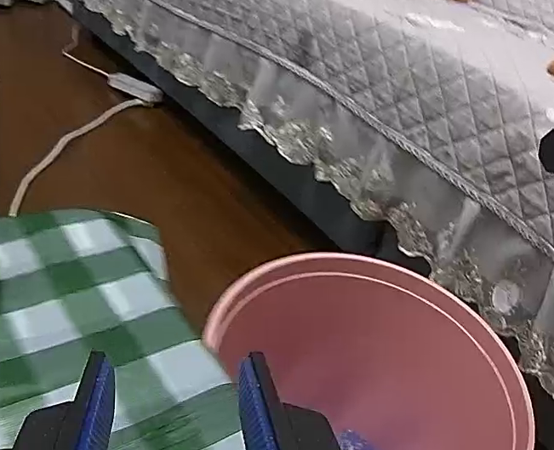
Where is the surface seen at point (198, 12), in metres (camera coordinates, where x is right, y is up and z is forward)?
(-0.144, 0.426, 0.980)

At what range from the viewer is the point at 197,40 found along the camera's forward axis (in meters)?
1.00

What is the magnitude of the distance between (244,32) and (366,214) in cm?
39.5

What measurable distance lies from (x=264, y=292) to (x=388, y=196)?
14.71 inches

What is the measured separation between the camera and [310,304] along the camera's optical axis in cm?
43.9

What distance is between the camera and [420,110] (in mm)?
648

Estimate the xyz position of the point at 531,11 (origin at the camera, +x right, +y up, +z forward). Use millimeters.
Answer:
(624, 495, 1067)

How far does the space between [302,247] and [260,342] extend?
48.9cm

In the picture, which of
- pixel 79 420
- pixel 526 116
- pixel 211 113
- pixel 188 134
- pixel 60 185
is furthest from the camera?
pixel 188 134

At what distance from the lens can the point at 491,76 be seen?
0.57 m

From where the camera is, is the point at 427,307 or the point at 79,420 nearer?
the point at 79,420

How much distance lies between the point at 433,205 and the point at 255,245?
0.33m

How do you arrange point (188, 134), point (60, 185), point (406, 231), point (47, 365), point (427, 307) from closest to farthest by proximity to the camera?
point (47, 365) < point (427, 307) < point (406, 231) < point (60, 185) < point (188, 134)

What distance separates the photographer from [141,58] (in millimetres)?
1229

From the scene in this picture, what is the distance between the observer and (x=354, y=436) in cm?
51.3

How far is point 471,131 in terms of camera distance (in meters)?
0.60

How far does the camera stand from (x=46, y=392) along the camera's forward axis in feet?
0.74

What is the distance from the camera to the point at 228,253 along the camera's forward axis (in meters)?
0.84

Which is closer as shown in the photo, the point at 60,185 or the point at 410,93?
the point at 410,93

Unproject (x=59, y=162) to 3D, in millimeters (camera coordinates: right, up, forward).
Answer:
(-414, 122, 939)

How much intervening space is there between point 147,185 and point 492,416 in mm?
741

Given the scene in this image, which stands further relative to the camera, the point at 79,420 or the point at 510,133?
the point at 510,133

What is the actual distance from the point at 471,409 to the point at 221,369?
0.25 metres
